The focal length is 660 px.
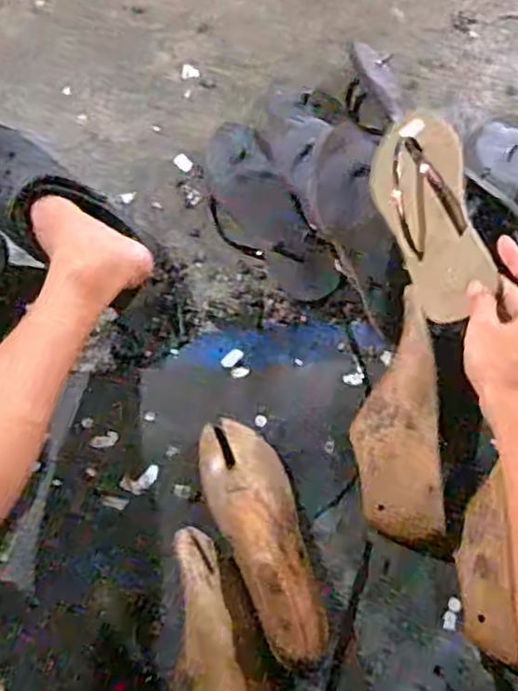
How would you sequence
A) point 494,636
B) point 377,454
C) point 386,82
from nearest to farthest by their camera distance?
point 494,636, point 377,454, point 386,82

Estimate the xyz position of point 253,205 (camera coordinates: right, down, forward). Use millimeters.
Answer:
(-5, -174, 798)

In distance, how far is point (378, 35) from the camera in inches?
33.70

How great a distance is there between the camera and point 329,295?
753 millimetres

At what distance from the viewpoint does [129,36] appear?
893 mm

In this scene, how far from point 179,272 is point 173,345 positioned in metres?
0.09

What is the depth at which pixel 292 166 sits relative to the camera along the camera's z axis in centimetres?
81.2

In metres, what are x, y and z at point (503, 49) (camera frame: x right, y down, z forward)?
(0.344, -0.417, 0.860)

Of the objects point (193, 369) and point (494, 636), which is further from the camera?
point (193, 369)

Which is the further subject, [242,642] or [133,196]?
[133,196]

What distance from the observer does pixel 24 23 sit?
903mm

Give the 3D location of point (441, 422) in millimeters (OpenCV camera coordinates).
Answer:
(179, 72, 642)

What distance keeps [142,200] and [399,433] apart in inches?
16.07

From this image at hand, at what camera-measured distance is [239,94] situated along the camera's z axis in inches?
33.78

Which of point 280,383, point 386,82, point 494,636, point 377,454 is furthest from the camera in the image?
point 386,82

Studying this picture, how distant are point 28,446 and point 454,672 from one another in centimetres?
41.7

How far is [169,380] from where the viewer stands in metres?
0.74

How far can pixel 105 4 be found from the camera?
916 mm

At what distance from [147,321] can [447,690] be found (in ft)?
1.50

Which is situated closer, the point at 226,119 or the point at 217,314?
the point at 217,314

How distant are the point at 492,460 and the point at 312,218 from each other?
34.4cm

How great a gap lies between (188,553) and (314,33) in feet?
2.22

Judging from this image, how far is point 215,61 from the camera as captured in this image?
2.873ft
